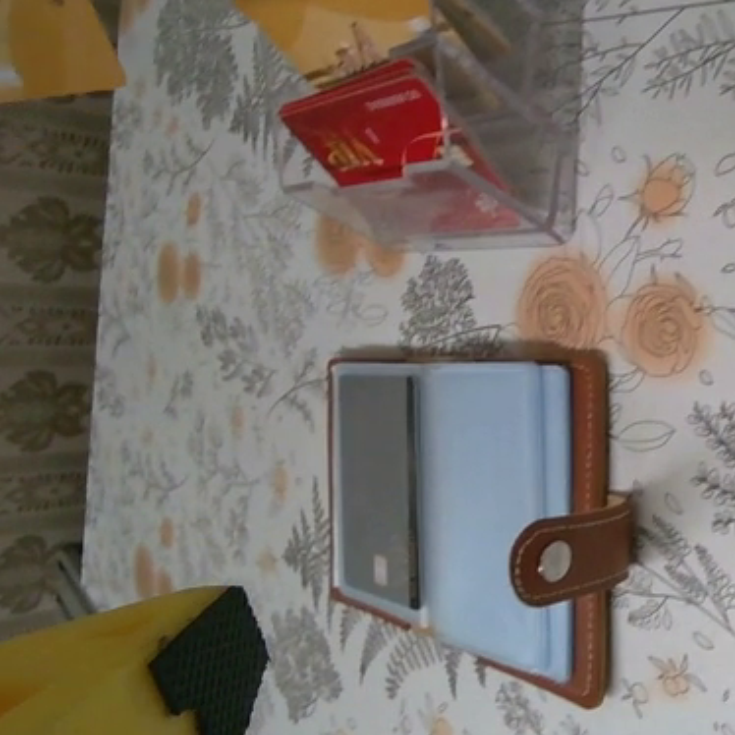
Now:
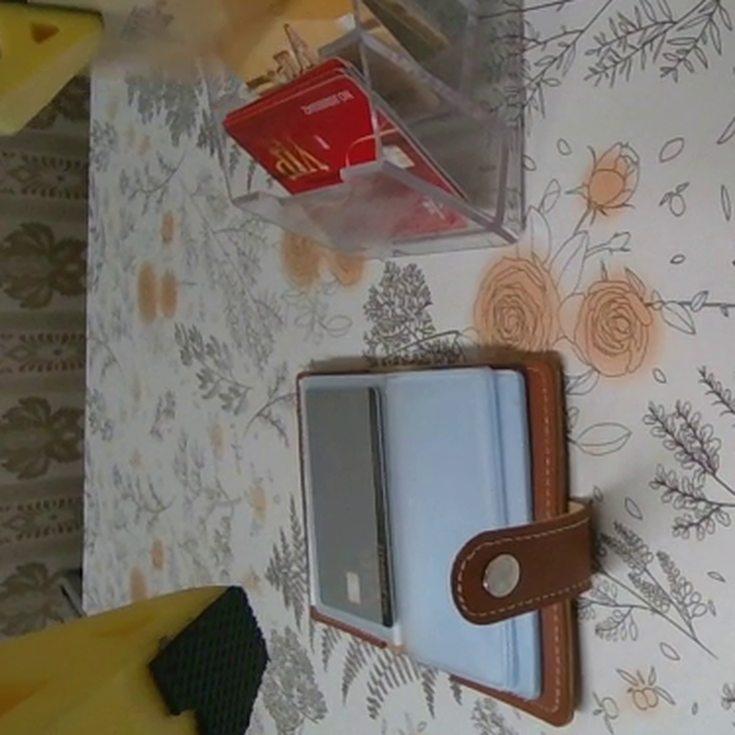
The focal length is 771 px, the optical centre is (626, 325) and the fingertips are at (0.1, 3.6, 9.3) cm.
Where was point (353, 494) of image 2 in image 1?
[385, 479]
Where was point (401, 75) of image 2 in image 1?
[468, 78]
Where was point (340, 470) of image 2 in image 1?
[372, 455]
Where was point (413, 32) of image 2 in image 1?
[479, 36]
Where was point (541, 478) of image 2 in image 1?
[581, 471]
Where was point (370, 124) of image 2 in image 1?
[438, 124]
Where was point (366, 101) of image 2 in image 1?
[435, 101]
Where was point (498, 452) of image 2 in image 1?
[540, 445]
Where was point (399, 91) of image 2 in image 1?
[462, 92]
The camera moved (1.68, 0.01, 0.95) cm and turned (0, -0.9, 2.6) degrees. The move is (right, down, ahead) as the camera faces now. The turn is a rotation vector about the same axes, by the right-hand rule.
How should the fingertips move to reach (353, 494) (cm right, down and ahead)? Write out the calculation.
In image 1: (385, 479)
Lens distortion: small
Without the rotation = (385, 479) rotated by (0, 0.9, -2.6) degrees = (405, 489)
Disparity in x = 405 - 353 = 52 px
Pixels from centre = 405 - 626 = -221 px
Depth = (focal length * move right - pixels from centre * move ahead) / disparity = (771 * 1.68 - (-221) * 0.95) / 52 = (1295.28 - (-209.95)) / 52 = 1505.23 / 52 = 28.9 cm
Right of the camera = (x - centre x) * depth / focal length = (353 - 626) * 28.9 / 771 = -10.2 cm
Down from the camera = (y - centre y) * depth / focal length = (494 - 325) * 28.9 / 771 = 6.3 cm
From the fingertips = (right, down, depth) - fingertips = (-10.2, 6.3, 28.9) - (0.1, 3.6, 9.3) = (-10.3, 2.7, 19.6) cm
Would the fingertips close on that exact spot? no
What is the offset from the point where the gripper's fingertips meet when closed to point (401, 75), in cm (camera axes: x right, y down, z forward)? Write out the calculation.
In image 1: (468, 78)
Lens distortion: small
Without the rotation = (468, 78) rotated by (0, 0.9, -2.6) degrees = (470, 86)
Disparity in x = 470 - 401 = 69 px
Pixels from centre = 470 - 626 = -156 px
Depth = (focal length * move right - pixels from centre * move ahead) / disparity = (771 * 1.68 - (-156) * 0.95) / 69 = (1295.28 - (-148.2)) / 69 = 1443.48 / 69 = 20.9 cm
Right of the camera = (x - centre x) * depth / focal length = (401 - 626) * 20.9 / 771 = -6.1 cm
Down from the camera = (y - centre y) * depth / focal length = (75 - 325) * 20.9 / 771 = -6.8 cm
From the fingertips = (right, down, depth) - fingertips = (-6.1, -6.8, 20.9) - (0.1, 3.6, 9.3) = (-6.2, -10.4, 11.6) cm
Would the fingertips close on that exact spot? no
